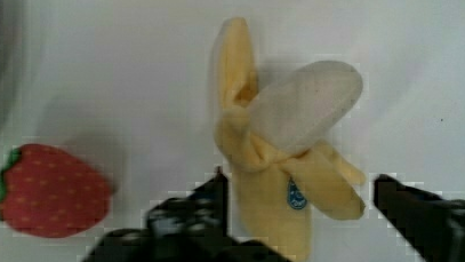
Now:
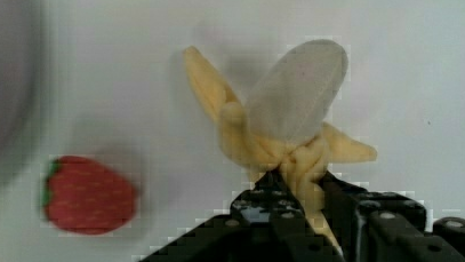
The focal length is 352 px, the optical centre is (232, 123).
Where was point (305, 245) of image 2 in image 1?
on the gripper
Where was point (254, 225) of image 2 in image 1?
on the gripper
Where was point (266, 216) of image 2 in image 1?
on the gripper
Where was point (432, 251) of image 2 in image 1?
on the gripper
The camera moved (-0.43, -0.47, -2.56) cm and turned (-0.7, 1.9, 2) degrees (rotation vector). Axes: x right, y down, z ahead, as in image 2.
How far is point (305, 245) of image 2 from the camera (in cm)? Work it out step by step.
Match in image 1: it moves with the camera, so can't triangulate
Depth ≈ 8.8 cm
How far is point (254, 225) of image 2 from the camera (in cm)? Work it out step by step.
Match in image 1: it moves with the camera, so can't triangulate
Depth ≈ 11.0 cm
